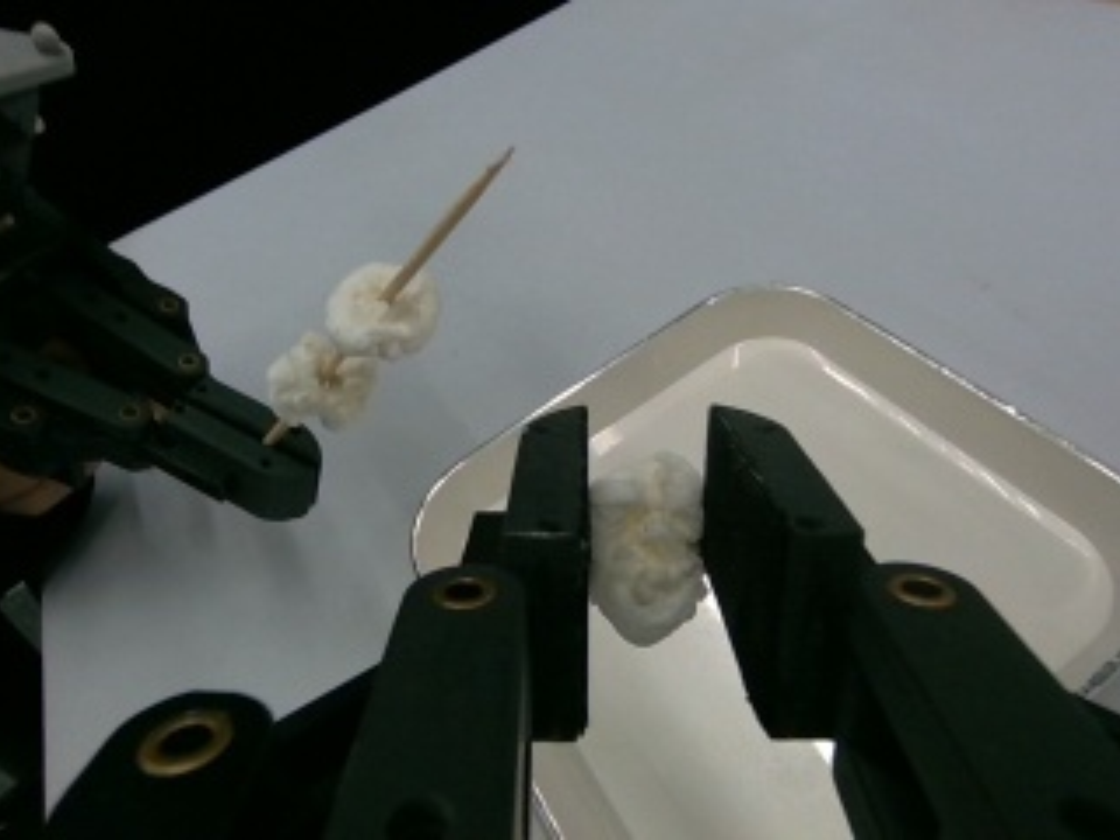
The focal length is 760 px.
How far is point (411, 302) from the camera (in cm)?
16.4
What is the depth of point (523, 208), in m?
0.36
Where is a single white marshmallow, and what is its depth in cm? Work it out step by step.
Position in the image: (642, 547)
Endpoints: (644, 453), (650, 646)
Span in pixels = sqrt((650 - 644)^2 + (646 - 453)^2) = 193 px
Physical span ≈ 2.4 cm
Distance = focal length * physical span / span in pixels = 760 * 2.4 / 193 = 9.5 cm
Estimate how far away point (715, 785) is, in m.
0.17
